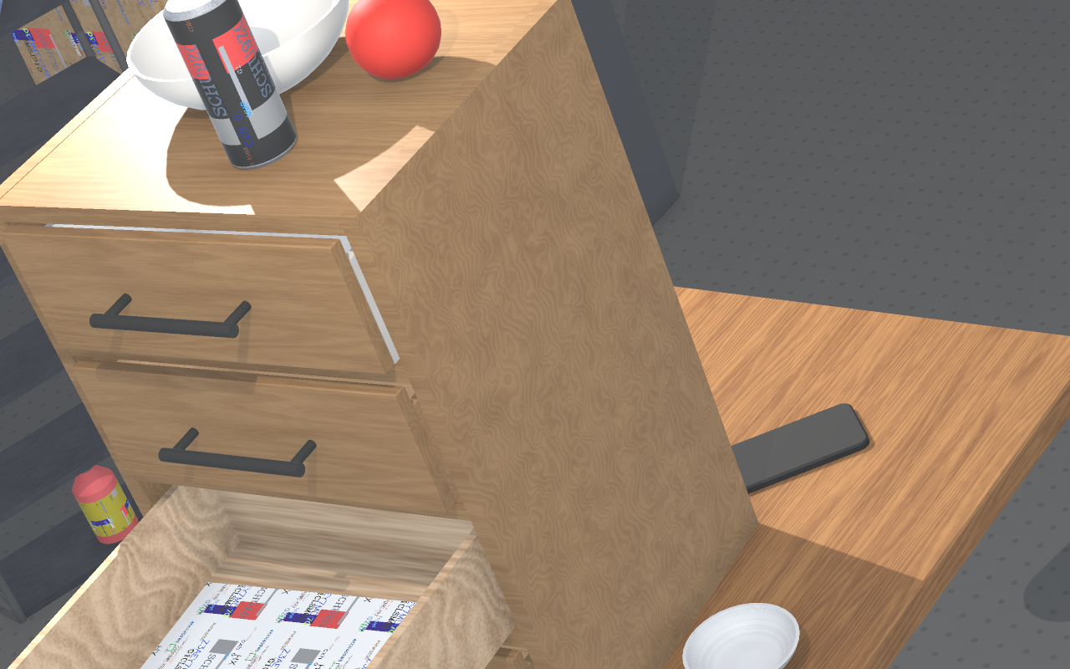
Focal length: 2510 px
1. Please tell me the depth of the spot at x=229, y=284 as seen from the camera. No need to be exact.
around 1.8 m
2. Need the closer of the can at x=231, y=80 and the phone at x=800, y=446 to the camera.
the can
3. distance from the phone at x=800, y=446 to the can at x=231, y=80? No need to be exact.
around 0.7 m
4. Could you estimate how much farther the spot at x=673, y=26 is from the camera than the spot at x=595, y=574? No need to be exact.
around 2.8 m
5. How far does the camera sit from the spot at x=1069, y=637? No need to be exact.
around 3.1 m
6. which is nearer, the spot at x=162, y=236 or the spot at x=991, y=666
the spot at x=162, y=236
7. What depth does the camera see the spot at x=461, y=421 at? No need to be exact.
around 1.8 m
